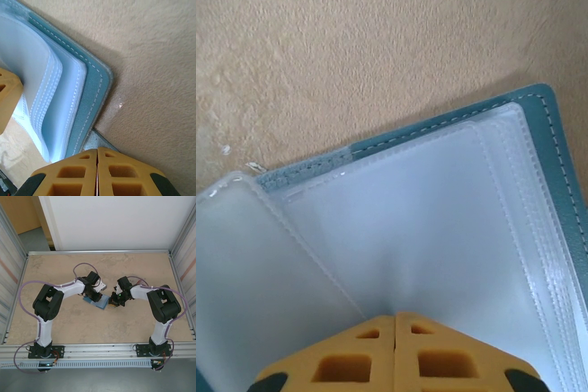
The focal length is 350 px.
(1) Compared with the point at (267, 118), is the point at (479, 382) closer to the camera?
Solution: yes
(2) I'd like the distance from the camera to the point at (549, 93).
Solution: 10.0 cm from the camera.
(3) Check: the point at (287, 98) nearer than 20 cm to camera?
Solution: yes
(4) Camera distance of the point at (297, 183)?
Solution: It's 8.8 cm away.
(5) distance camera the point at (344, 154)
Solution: The point at (344, 154) sits about 9.1 cm away.
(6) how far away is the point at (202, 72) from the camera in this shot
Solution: Maybe 8.5 cm.
